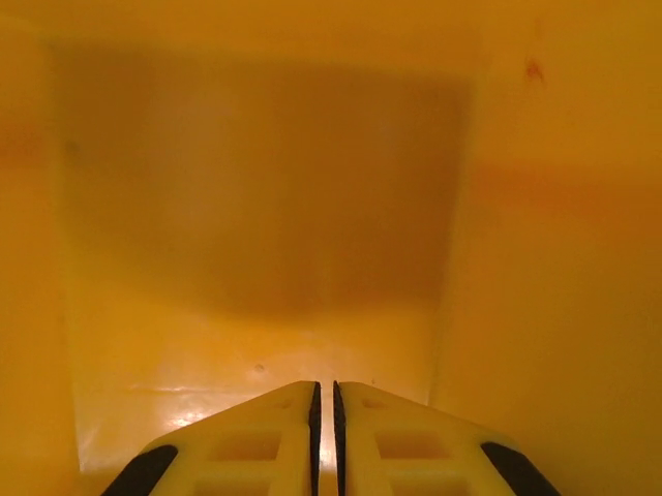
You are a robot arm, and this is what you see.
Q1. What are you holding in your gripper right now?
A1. I'm not holding anything; my gripper is empty.

Q2. Quick one: depth of point x=332, y=49, in cm?
A2. 9 cm

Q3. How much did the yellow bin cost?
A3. I can't tell from the photo.

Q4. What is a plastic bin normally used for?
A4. Storing or carrying things.

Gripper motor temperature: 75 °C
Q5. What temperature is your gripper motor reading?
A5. 75 °C.

Q6. Camera distance of point x=253, y=342, in cm?
A6. 11 cm

Q7. Find the depth of the orange-yellow bin @ x=259, y=207. Answer in cm.
A7. 10 cm

